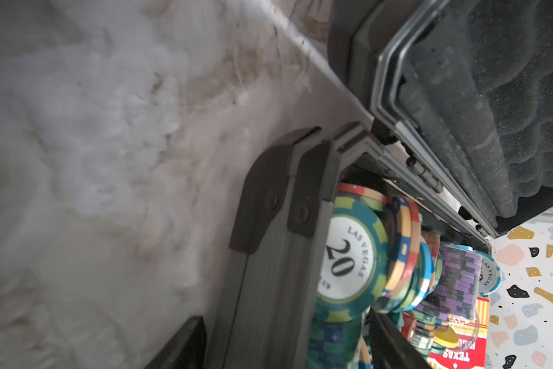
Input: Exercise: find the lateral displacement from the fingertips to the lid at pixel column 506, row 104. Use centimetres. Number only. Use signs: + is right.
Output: +10.0
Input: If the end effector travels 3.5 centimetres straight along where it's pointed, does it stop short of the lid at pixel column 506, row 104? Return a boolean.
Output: true
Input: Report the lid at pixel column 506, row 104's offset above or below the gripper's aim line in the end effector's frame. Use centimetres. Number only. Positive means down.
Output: -7.1
